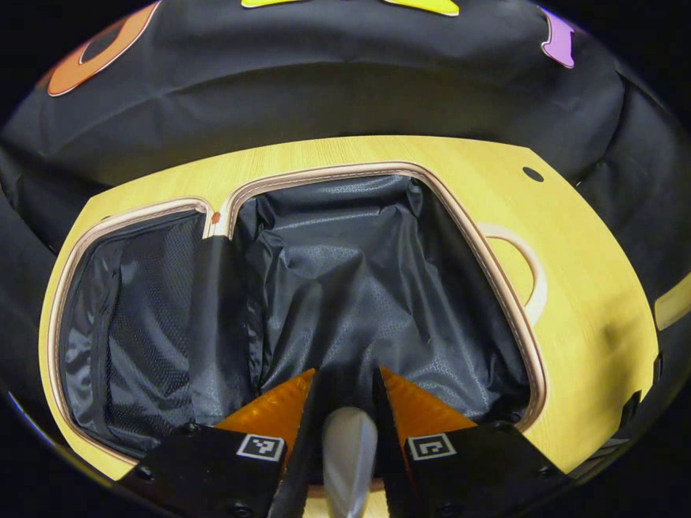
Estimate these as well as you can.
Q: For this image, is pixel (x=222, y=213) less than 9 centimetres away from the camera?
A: no
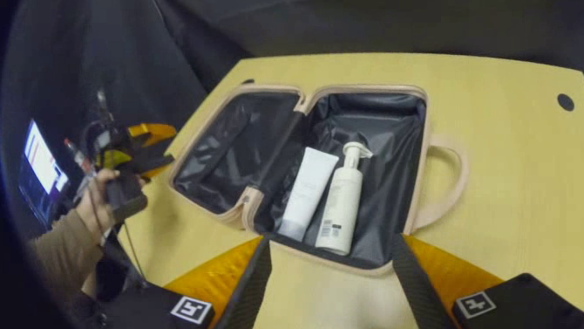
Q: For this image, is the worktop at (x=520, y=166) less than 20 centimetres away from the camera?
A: no
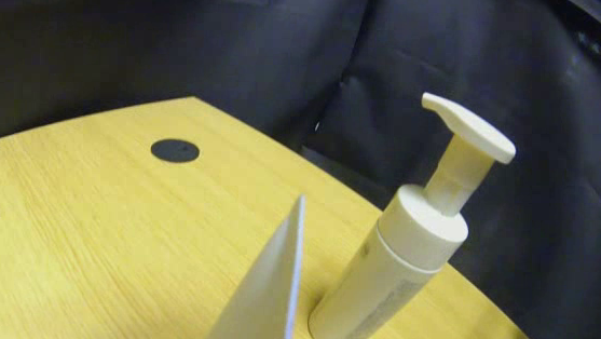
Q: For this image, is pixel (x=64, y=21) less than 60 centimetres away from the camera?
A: yes
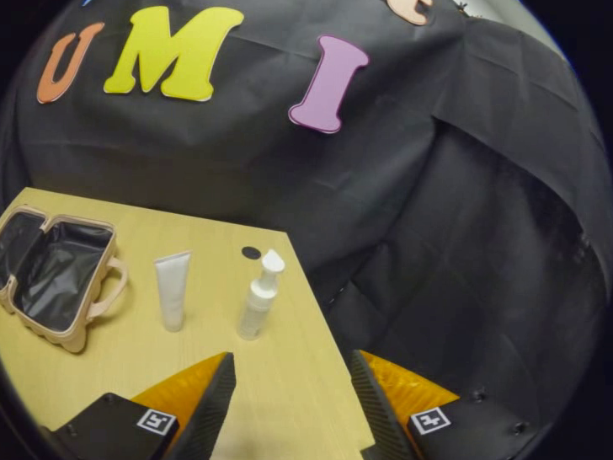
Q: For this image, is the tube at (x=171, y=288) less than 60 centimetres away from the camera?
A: yes
